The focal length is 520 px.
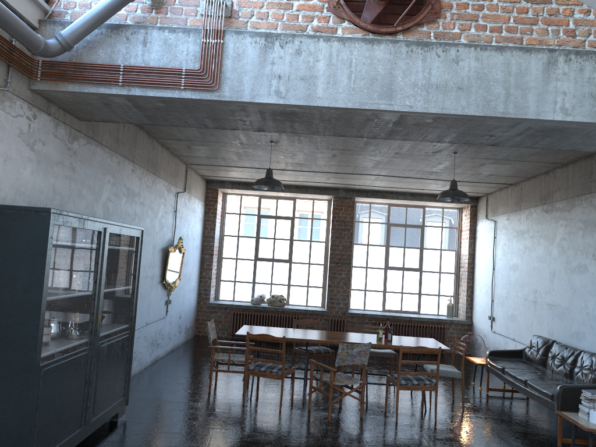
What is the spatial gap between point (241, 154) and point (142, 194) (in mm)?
2131

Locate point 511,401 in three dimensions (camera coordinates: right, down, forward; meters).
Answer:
(3.41, 2.84, 8.22)

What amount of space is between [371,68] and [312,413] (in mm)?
4510

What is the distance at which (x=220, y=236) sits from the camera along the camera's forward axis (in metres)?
13.7

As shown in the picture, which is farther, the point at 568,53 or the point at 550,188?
the point at 550,188

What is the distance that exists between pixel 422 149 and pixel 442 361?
552 centimetres

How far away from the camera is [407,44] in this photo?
4.74 meters

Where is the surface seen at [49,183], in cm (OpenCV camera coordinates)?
(-254, -41, 528)

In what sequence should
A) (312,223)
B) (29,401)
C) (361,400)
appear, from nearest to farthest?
(29,401) → (361,400) → (312,223)

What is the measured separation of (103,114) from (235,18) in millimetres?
1778

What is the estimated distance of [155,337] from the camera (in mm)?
9435

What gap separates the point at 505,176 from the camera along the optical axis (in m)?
9.90

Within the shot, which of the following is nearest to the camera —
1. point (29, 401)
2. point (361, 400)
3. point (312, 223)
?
point (29, 401)

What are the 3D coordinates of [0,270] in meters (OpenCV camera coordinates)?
(-2.37, 0.37, 4.12)

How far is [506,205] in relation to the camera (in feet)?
36.1

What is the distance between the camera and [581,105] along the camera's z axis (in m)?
4.67

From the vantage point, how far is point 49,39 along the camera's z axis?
4.56 metres

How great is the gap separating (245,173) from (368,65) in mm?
7104

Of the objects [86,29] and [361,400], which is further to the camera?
[361,400]

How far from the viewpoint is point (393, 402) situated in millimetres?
7700

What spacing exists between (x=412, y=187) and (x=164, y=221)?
574cm

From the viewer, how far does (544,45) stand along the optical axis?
15.8ft

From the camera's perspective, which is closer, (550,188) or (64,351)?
(64,351)
